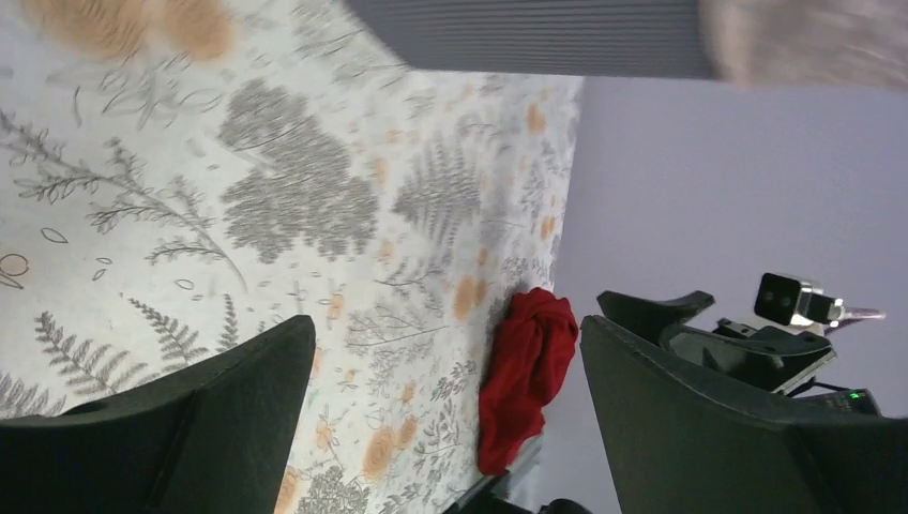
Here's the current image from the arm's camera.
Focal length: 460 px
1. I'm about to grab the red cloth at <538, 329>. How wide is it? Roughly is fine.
9 centimeters
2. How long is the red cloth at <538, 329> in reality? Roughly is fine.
24 centimeters
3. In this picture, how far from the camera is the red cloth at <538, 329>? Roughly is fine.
56 centimeters
